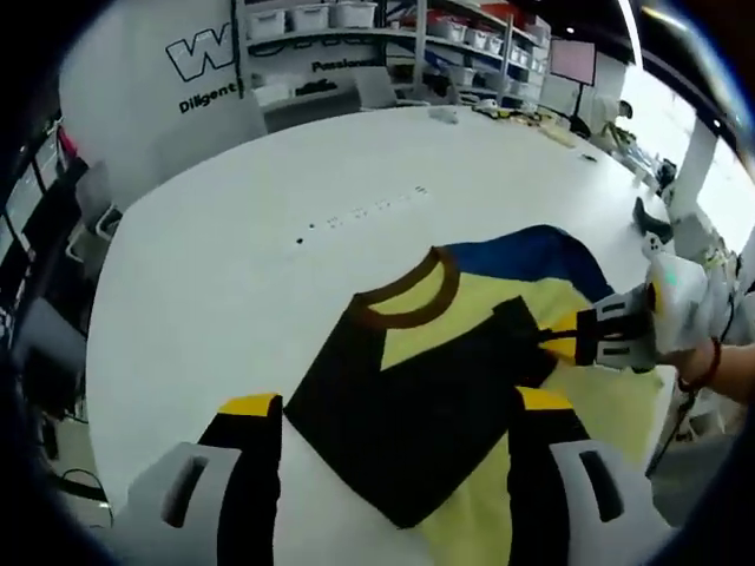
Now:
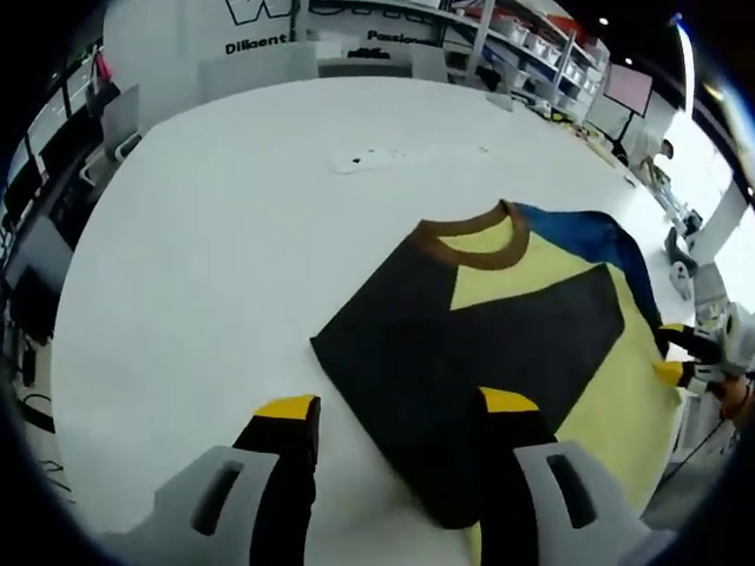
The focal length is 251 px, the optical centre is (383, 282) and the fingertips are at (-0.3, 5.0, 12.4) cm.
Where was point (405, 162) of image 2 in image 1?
[346, 227]
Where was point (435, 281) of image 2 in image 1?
[368, 348]
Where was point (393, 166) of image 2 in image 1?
[336, 234]
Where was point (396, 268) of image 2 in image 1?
[336, 343]
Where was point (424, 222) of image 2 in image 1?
[357, 295]
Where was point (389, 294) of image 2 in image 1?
[333, 366]
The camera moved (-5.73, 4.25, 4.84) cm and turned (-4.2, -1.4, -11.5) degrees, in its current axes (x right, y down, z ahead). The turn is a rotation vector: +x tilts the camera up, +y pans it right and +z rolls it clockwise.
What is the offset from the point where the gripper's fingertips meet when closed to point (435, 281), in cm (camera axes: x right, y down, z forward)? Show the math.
In image 1: (368, 348)
Lens distortion: small
Corrected for the turn = (368, 348) rotated by (4.2, 1.4, 11.5) degrees = (363, 325)
Parallax in x = 363 − 435 = -72 px
Pixels from centre = 363 − 383 = -20 px
Depth = (focal length × move right − pixels from centre × move ahead) ÷ parallax = (251 × (-5.73) − (-20) × 4.84) ÷ (-72) = (-1438.23 − (-96.8)) ÷ (-72) = -1341.43 ÷ (-72) = 18.6 cm
Right of the camera = (x − centre x) × depth ÷ focal length = (435 − 383) × 18.6 ÷ 251 = 3.9 cm
Down from the camera = (y − centre y) × depth ÷ focal length = (281 − 282) × 18.6 ÷ 251 = -0.1 cm
From the fingertips = (right, down, depth) − fingertips = (3.9, -0.1, 18.6) − (-0.3, 5.0, 12.4) = (4.2, -5.1, 6.2) cm
If I closed now, would that point be between the fingertips? no
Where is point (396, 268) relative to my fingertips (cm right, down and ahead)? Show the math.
In image 1: (336, 343)
Lens distortion: small
Corrected for the turn = (336, 343) rotated by (4.2, 1.4, 11.5) degrees = (334, 314)
Parallax in x = 334 − 396 = -62 px
Pixels from centre = 334 − 383 = -49 px
Depth = (focal length × move right − pixels from centre × move ahead) ÷ parallax = (251 × (-5.73) − (-49) × 4.84) ÷ (-62) = (-1438.23 − (-237.16)) ÷ (-62) = -1201.07 ÷ (-62) = 19.4 cm
Right of the camera = (x − centre x) × depth ÷ focal length = (396 − 383) × 19.4 ÷ 251 = 1.0 cm
Down from the camera = (y − centre y) × depth ÷ focal length = (268 − 282) × 19.4 ÷ 251 = -1.1 cm
From the fingertips = (right, down, depth) − fingertips = (1.0, -1.1, 19.4) − (-0.3, 5.0, 12.4) = (1.3, -6.1, 7.0) cm
If I closed now, would that point be between the fingertips? no
